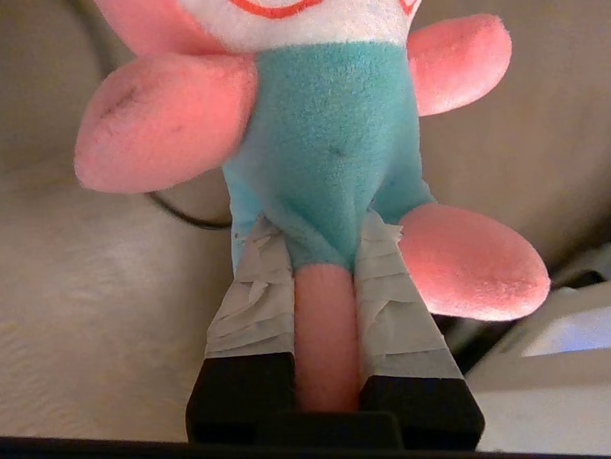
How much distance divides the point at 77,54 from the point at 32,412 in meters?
0.450

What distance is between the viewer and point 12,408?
494 mm

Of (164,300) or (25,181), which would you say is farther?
(164,300)

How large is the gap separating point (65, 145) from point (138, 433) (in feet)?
1.506

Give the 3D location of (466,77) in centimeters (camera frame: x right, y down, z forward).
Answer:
(5.7, -5.4, 15.4)

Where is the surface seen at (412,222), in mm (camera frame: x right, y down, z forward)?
(38, -3, 154)

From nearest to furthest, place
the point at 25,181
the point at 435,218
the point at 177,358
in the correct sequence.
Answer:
the point at 435,218, the point at 25,181, the point at 177,358

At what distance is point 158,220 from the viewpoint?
21.13 inches

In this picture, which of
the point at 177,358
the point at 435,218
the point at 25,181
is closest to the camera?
the point at 435,218

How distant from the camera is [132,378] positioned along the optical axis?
0.592m

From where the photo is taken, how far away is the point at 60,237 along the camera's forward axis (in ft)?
1.518

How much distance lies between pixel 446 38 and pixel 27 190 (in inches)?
17.53

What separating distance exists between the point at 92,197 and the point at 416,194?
1.405 ft

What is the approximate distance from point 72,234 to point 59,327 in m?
0.124

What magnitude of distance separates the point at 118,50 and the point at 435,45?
40.2 cm

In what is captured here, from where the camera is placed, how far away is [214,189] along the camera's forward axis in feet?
1.892

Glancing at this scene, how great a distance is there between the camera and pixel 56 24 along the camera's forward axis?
396mm

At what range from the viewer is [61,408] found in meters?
0.535

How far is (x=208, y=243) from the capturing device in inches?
23.60

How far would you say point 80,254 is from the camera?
19.09 inches

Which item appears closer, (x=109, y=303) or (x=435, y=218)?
(x=435, y=218)

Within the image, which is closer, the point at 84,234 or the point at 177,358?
the point at 84,234

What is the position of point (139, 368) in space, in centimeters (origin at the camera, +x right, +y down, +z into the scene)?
(-24.6, 20.6, 59.5)
